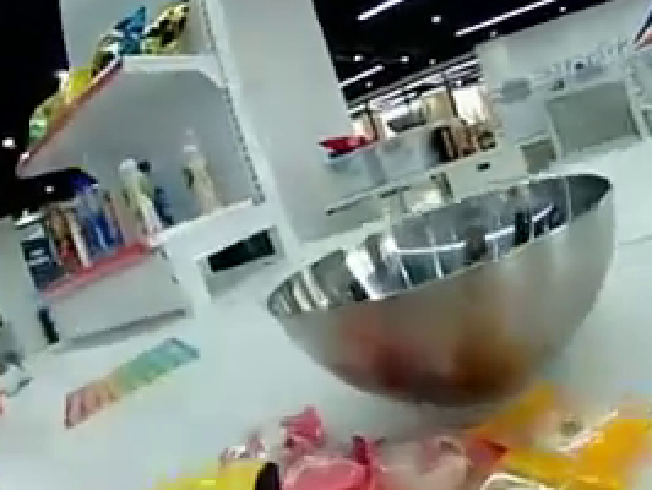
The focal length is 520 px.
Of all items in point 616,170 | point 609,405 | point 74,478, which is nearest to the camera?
point 609,405

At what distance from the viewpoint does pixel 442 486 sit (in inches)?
7.39

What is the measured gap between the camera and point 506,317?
195mm

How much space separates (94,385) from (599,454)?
2.374 ft

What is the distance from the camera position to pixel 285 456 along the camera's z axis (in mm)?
266

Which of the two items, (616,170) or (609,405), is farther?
(616,170)

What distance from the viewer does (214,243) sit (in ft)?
3.567

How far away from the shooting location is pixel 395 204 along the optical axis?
9.474ft

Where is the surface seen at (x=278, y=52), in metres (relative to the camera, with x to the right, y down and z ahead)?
(-0.366, -1.237, 3.241)

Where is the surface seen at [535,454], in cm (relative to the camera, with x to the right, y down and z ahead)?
(7.3, 7.9, 16.9)

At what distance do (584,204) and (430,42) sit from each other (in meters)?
5.878

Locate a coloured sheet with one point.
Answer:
(131, 378)

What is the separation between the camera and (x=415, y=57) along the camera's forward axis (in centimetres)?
567.7

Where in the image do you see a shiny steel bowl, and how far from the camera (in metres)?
(457, 282), 0.187 metres

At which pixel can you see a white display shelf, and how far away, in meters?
[143,126], 1.313 meters

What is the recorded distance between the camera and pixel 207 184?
1233mm

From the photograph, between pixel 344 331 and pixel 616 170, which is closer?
pixel 344 331

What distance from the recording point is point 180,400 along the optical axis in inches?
18.92

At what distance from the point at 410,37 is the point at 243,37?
314.9 cm

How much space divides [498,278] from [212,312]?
0.760 metres
